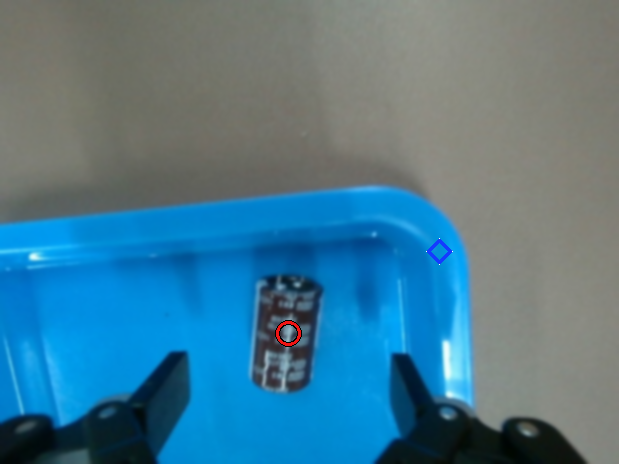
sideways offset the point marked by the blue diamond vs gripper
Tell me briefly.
Around 5.9 centimeters right.

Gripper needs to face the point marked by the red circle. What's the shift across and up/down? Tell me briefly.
0.0 centimeters left and 2.2 centimeters up in the gripper's frame.

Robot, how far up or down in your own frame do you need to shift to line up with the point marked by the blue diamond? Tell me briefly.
I'd say 5.8 centimeters up.

